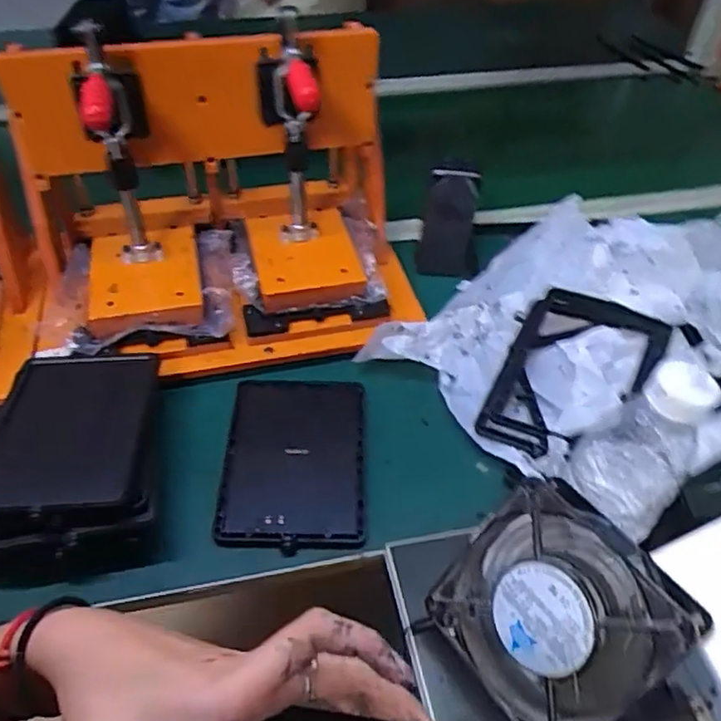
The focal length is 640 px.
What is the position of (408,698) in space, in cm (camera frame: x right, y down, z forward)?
(2.1, 15.2, 29.1)

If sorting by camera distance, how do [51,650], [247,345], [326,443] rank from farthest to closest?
[247,345] → [326,443] → [51,650]

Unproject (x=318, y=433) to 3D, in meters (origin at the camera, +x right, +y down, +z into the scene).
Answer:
(-0.037, 0.063, 0.557)

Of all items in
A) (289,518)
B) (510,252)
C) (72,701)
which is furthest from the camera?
(510,252)

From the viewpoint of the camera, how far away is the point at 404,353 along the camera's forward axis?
24.03 inches

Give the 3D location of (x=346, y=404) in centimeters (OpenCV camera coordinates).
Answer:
(-1.3, 4.0, 58.0)

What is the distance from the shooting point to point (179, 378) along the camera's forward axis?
598mm

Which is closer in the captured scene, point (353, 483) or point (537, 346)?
point (353, 483)

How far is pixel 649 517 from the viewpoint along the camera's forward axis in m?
0.420

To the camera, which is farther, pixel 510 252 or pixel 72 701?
pixel 510 252

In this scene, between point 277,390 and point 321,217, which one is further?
point 321,217

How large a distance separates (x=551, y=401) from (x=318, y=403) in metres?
0.221

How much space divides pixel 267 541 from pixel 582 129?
1176 millimetres

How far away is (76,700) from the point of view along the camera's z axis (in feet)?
0.835

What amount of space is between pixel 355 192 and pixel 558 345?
0.944ft

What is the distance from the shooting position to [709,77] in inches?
47.04

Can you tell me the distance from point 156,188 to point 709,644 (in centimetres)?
67.0

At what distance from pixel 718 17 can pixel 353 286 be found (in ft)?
3.131

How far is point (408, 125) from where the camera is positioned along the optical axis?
140.0 cm

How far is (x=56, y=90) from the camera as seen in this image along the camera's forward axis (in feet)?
1.758

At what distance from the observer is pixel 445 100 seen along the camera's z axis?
4.236ft

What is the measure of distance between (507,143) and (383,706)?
132.1 centimetres

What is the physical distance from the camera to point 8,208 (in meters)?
0.663
